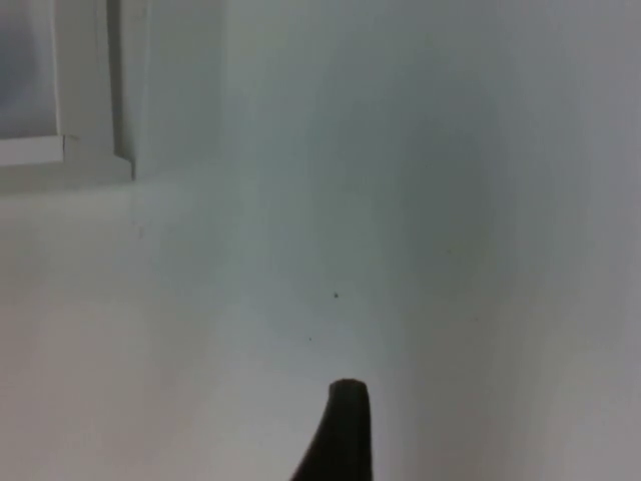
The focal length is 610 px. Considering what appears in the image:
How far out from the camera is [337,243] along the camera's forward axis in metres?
0.331

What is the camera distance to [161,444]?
331mm

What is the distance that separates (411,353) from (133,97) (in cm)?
21.0

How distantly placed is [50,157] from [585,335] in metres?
0.270

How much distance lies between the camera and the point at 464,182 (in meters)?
0.327

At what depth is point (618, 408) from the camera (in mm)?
312

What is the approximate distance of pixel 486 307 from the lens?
1.054ft

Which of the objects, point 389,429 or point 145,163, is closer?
point 389,429

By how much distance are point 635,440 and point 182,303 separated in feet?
0.803

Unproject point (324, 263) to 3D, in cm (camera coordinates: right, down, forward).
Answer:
(0.3, 0.3, 33.1)

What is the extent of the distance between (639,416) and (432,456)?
0.106 meters

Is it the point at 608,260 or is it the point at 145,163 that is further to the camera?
the point at 145,163

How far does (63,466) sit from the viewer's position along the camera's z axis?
0.335 metres

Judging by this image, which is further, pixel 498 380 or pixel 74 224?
pixel 74 224

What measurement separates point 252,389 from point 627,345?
19.5 cm

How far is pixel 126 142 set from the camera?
346mm

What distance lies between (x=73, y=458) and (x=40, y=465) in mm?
19

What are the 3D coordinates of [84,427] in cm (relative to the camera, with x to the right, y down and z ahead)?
(-12.8, 9.2, 33.6)

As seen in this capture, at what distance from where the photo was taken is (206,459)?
328mm

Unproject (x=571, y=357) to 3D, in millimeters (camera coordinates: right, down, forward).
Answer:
(129, 51, 316)

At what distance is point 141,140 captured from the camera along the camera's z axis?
1.134 feet
